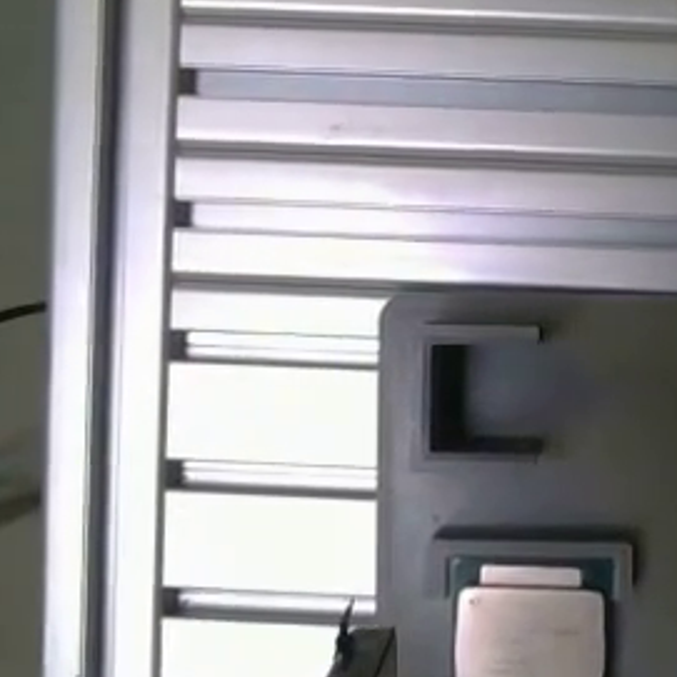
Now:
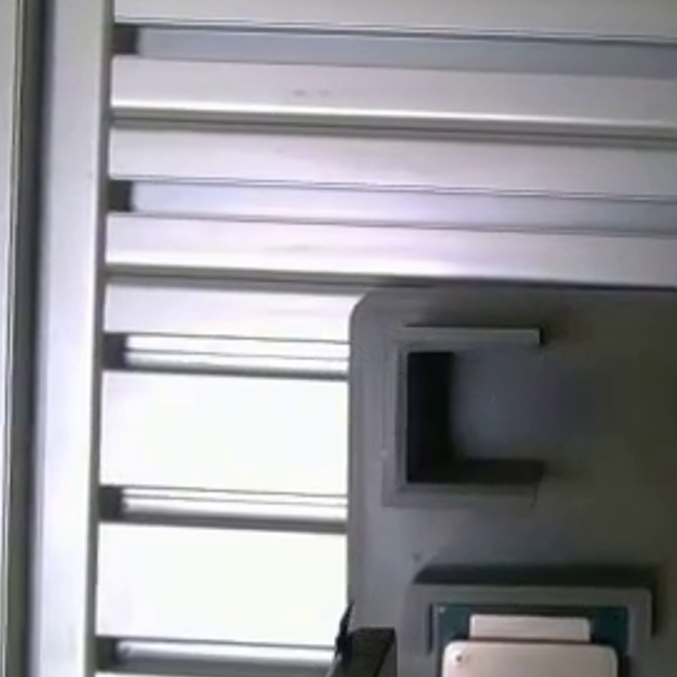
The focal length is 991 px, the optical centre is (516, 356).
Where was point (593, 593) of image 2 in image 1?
[584, 547]
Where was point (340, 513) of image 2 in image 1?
[371, 483]
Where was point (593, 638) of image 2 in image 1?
[583, 584]
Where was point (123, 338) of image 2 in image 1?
[186, 335]
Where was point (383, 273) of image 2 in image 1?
[408, 279]
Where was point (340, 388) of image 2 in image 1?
[372, 376]
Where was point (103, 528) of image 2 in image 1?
[169, 496]
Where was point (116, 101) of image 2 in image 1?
[180, 134]
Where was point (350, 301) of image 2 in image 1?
[380, 302]
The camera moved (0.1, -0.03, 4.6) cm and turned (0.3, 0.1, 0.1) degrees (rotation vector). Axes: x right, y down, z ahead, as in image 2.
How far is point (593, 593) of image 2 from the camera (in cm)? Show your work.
Match in image 1: (584, 547)
Lens distortion: small
Corrected for the turn = (584, 547) rotated by (-0.3, -0.1, -0.1) degrees = (583, 552)
Disparity in y = 552 - 593 = -41 px
Pixels from centre = 552 - 356 = 196 px
Depth = (focal length * move down - pixels from centre * move ahead) / disparity = (991 * (-0.03) - 196 * 4.6) / (-41) = (-29.73 - 901.6) / (-41) = -931.33 / (-41) = 22.7 cm
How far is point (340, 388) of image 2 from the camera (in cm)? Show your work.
Match in image 1: (372, 376)
Lens distortion: small
Corrected for the turn = (372, 376) rotated by (-0.3, -0.1, -0.1) degrees = (370, 381)
Disparity in x = 370 - 340 = 30 px
Pixels from centre = 370 - 516 = -146 px
Depth = (focal length * move right - pixels from centre * move ahead) / disparity = (991 * 0.1 - (-146) * 4.6) / 30 = (99.1 - (-671.6)) / 30 = 770.7 / 30 = 25.7 cm
